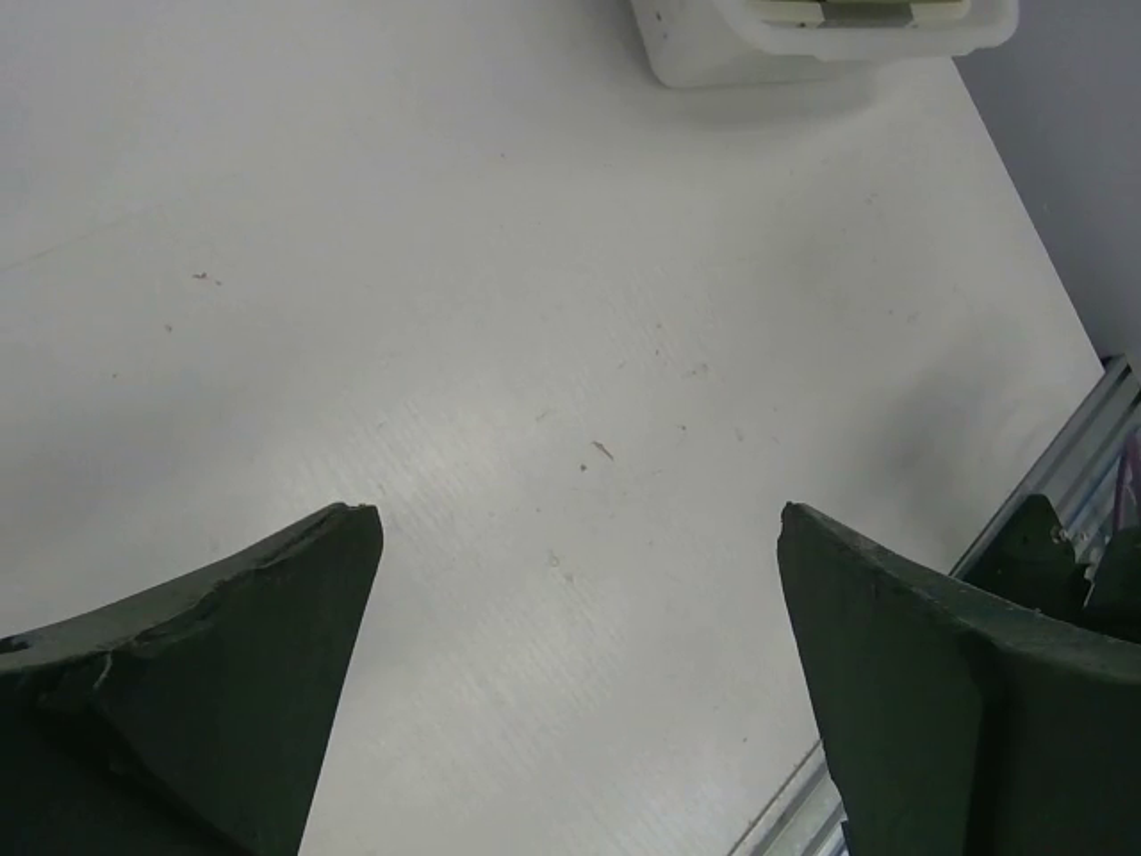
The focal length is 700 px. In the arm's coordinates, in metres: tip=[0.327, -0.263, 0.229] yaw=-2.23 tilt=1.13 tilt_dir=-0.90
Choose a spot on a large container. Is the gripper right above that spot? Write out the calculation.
Large container: at (703, 43)
Where the gripper would land: (378, 548)
Error right in the picture ≈ 0.135 m
Error up in the picture ≈ 0.264 m
Picture right, in the arm's axes = (cos(yaw), sin(yaw)) = (cos(-2.23), sin(-2.23)) = (-0.612, -0.790)
Picture up, in the arm's axes = (-sin(yaw), cos(yaw)) = (0.790, -0.612)
Move = error right · picture right + error up · picture up = 0.135 · (-0.612, -0.790) + 0.264 · (0.790, -0.612) = (0.126, -0.268) m
New position = tip + move = (0.327, -0.263) + (0.126, -0.268) = (0.453, -0.531) m
Distance to move = √(0.126² + (-0.268)²) = 0.296 m
Lined up (within 0.02 m)? 0.296 ≥ 0.02, so no
